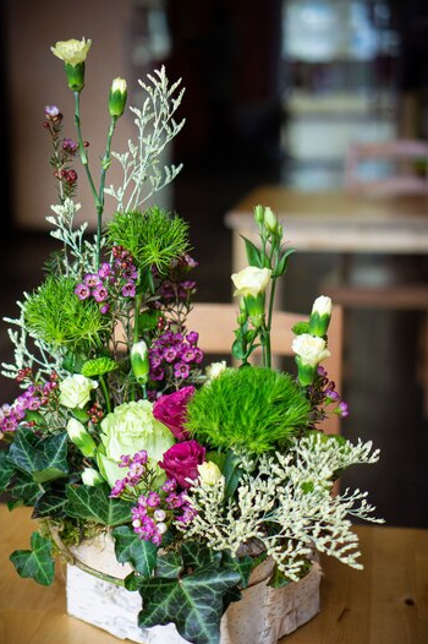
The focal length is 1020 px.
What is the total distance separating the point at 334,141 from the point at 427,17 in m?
2.75

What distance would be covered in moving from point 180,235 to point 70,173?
136mm

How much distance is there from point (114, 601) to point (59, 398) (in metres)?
0.22

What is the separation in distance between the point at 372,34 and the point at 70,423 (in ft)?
43.4

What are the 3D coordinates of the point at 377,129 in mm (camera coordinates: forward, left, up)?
(11951, -1896, 2237)

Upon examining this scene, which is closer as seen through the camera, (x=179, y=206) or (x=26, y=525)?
(x=26, y=525)

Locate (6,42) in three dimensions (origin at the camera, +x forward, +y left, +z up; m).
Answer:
(6.65, 1.34, 1.81)

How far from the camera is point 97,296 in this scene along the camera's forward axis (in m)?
0.99

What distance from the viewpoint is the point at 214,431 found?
0.93 metres

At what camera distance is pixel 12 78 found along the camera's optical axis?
263 inches

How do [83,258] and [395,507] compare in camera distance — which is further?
[395,507]

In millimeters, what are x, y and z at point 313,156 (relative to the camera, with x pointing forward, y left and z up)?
(10286, -998, 1659)

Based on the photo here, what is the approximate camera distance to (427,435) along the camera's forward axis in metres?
3.50

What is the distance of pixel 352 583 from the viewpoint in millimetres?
1216

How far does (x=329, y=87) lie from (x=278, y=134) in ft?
11.4

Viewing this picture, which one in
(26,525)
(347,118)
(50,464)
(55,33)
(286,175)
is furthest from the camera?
(347,118)

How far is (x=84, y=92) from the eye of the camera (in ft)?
21.4

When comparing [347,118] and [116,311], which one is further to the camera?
[347,118]

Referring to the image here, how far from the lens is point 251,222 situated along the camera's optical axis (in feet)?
10.2

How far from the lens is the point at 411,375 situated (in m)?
4.16

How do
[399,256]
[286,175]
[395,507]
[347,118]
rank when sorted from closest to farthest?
[395,507] → [399,256] → [286,175] → [347,118]

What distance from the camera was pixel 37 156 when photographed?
6.73 m

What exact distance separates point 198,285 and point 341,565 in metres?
4.32
